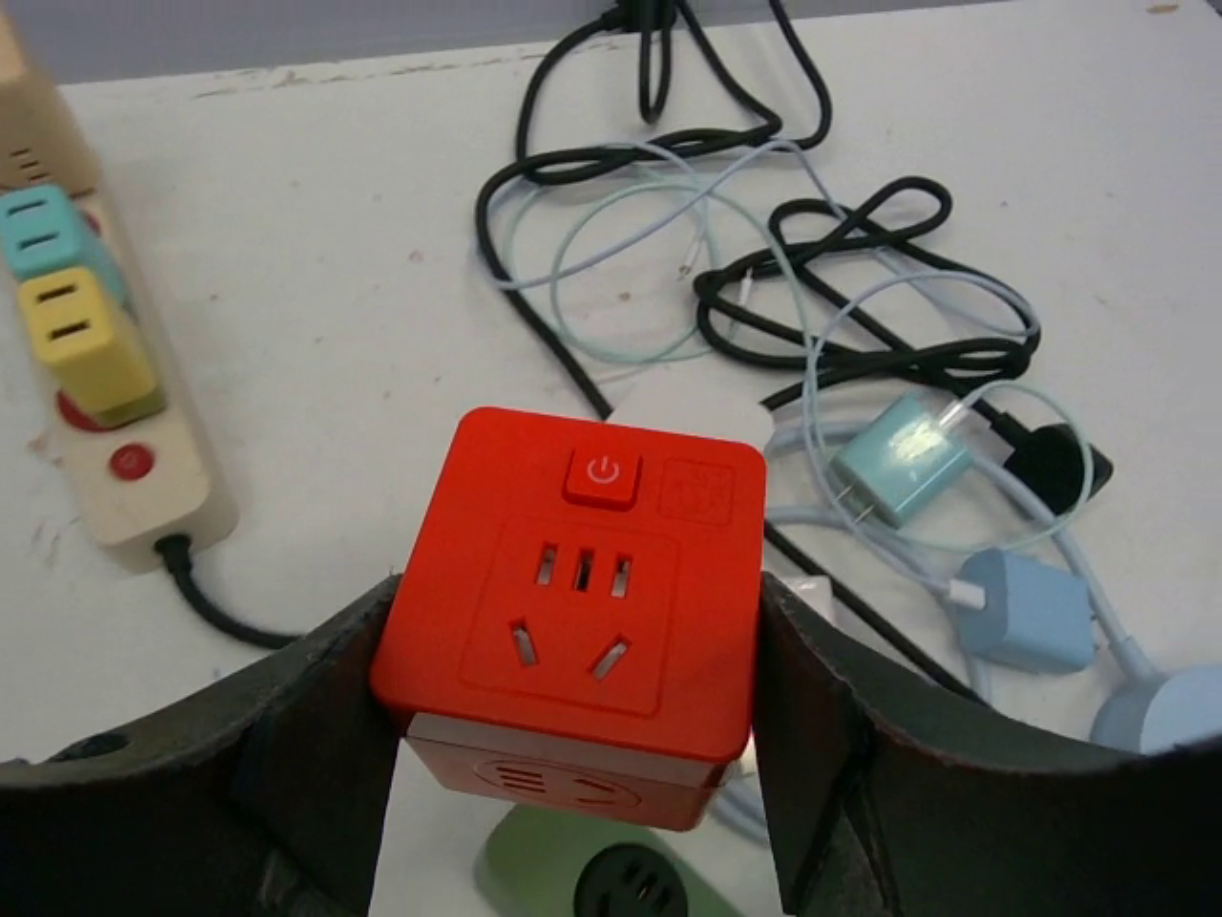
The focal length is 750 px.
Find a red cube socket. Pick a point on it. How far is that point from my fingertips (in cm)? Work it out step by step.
Where the fingertips would meet: pixel (582, 588), depth ≈ 14.8 cm
Red cube socket: pixel (566, 660), depth ≈ 11.6 cm
Forward = object depth - fingertip depth = 11.6 - 14.8 = -3.2 cm
Right of the fingertips ≈ -0.1 cm
Down from the fingertips ≈ 0.6 cm
Straight-line distance = √(forward² + right² + down²) = √((-3.2)² + (-0.1)² + 0.6²) = 3.3 cm
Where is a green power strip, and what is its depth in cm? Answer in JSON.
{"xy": [531, 860], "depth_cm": 24.6}
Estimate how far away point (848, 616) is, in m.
0.312
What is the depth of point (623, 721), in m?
0.112
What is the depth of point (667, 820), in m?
0.147
